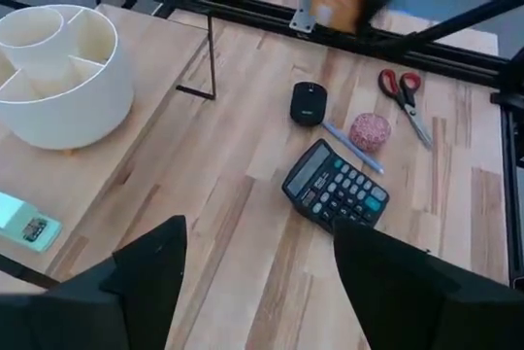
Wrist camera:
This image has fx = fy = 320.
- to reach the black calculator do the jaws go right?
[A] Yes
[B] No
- A
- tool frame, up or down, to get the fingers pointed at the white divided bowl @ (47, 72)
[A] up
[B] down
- A
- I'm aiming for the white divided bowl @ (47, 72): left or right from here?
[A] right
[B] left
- B
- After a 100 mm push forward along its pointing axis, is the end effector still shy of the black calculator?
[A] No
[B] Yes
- B
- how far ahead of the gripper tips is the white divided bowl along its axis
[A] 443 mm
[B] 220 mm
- B
